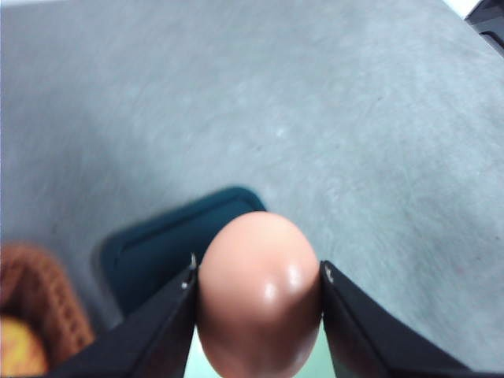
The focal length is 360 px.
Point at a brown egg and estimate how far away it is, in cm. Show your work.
Location: (257, 320)
Endpoints: (199, 294), (320, 294)
Size in pixels = 320 − 199 = 121 px
Real size ≈ 3.8 cm
Distance = focal length × real size / size in pixels = 360 × 3.8 / 121 = 11.3 cm
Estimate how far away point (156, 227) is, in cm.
33.8
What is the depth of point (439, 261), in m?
0.423
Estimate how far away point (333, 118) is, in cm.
49.1
